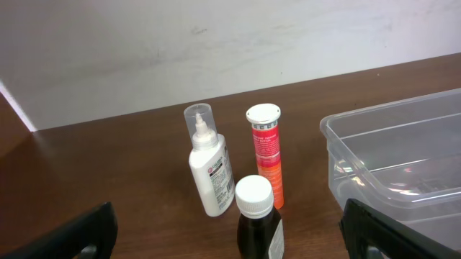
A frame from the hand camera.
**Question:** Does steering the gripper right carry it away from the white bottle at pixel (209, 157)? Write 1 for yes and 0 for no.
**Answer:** 1

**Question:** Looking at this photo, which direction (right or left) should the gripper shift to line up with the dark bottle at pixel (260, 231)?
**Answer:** right

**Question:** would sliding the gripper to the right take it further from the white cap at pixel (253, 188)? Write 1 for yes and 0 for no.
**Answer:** 0

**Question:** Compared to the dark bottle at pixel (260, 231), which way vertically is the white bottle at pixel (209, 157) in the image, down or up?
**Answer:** up

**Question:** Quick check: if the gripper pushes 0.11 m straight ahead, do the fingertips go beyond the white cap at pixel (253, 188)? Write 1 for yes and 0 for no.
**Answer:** 1

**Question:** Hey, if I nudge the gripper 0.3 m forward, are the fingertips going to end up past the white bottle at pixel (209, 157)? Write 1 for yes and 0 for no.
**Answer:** 1

